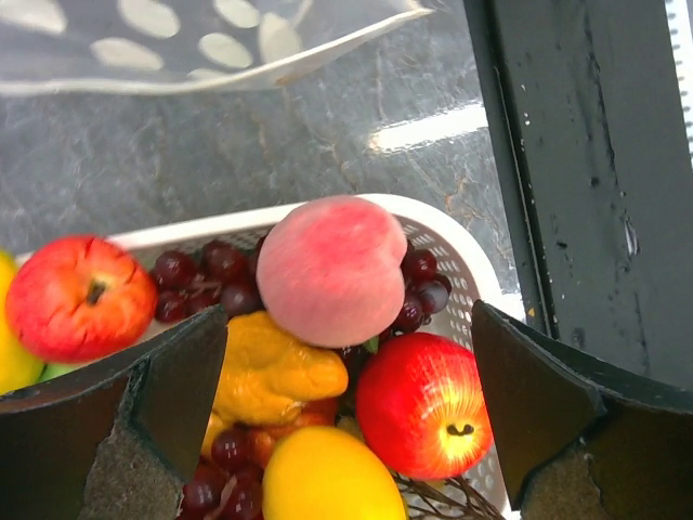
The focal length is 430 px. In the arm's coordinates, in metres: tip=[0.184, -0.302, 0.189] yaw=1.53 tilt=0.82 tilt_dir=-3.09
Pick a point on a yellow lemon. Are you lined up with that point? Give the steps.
Yellow lemon: at (323, 476)
Going straight down, the gripper lands at: (355, 301)
Gap right in the image ≈ -0.018 m
Gap up in the image ≈ -0.089 m
Image right, in the arm's axes = (cos(yaw), sin(yaw)) = (cos(1.53), sin(1.53)) = (0.041, 0.999)
Image up, in the arm's axes = (-sin(yaw), cos(yaw)) = (-0.999, 0.041)
Move = gap right × image right + gap up × image up = -0.018 × (0.041, 0.999) + (-0.089) × (-0.999, 0.041) = (0.088, -0.022) m
New position = tip + move = (0.184, -0.302) + (0.088, -0.022) = (0.272, -0.324) m
Length of the move = √(0.088² + (-0.022)²) = 0.091 m
Lined up (within 0.02 m)? 0.091 ≥ 0.02, so no
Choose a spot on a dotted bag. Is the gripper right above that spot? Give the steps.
Dotted bag: at (104, 46)
Going straight down, the gripper lands at: (355, 301)
Gap right in the image ≈ -0.204 m
Gap up in the image ≈ 0.175 m
Image right, in the arm's axes = (cos(yaw), sin(yaw)) = (cos(1.53), sin(1.53)) = (0.041, 0.999)
Image up, in the arm's axes = (-sin(yaw), cos(yaw)) = (-0.999, 0.041)
Move = gap right × image right + gap up × image up = -0.204 × (0.041, 0.999) + 0.175 × (-0.999, 0.041) = (-0.183, -0.197) m
New position = tip + move = (0.184, -0.302) + (-0.183, -0.197) = (0.001, -0.499) m
Length of the move = √((-0.183)² + (-0.197)²) = 0.269 m
Lined up (within 0.02 m)? 0.269 ≥ 0.02, so no
